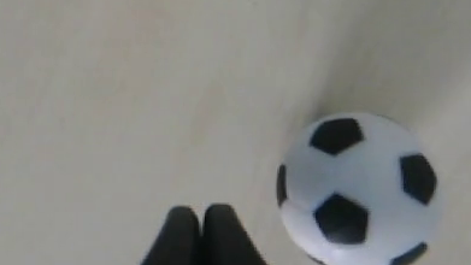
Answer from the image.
**Please say if the ball seen at (x=357, y=187) is on the left or right of the tool.**
Right.

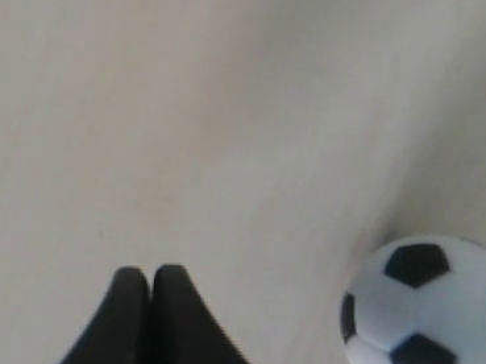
**Please say if the ball seen at (x=437, y=318) is on the left or right of the tool.**
Right.

